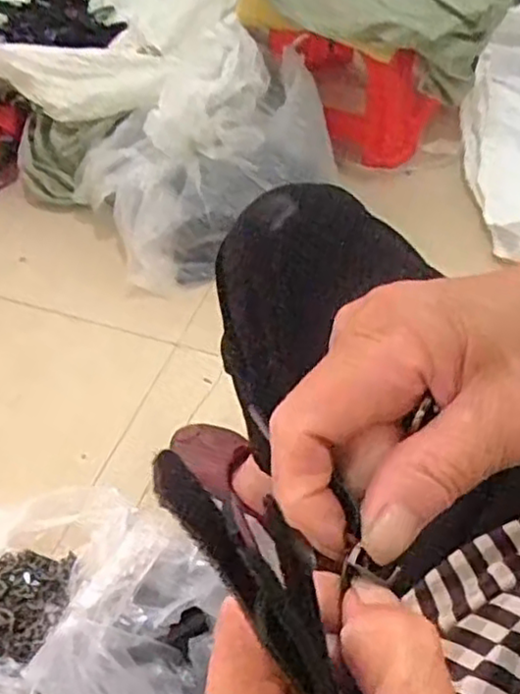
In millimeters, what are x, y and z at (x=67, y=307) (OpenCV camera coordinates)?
(-315, -62, 1133)

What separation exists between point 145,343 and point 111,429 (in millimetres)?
158

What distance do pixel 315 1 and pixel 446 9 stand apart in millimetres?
195

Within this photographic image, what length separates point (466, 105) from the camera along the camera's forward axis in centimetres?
120.1

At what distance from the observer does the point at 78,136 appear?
1.243 m

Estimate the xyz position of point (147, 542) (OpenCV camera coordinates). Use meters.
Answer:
(-0.121, 0.211, 0.720)

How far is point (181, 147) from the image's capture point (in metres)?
1.154

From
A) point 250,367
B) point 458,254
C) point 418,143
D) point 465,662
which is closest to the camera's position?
point 465,662

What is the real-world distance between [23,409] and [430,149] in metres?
0.825

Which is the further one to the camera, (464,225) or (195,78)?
(464,225)

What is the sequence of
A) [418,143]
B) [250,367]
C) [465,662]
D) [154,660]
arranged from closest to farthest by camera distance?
[465,662], [250,367], [154,660], [418,143]

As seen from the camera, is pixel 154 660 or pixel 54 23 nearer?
pixel 154 660

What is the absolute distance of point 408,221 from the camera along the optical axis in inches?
53.16

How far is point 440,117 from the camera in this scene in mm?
1199

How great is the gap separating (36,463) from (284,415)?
2.771 feet

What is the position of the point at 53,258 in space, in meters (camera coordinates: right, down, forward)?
(-0.359, -0.151, 1.216)

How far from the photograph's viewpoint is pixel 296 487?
7.33 inches

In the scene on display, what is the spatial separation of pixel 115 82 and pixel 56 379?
498 millimetres

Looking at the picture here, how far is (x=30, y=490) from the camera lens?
0.929 m

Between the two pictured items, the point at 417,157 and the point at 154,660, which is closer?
the point at 154,660

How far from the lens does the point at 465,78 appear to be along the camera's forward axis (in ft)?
3.736

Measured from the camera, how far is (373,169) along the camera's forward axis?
1.281m

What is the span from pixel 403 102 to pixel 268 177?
0.835ft
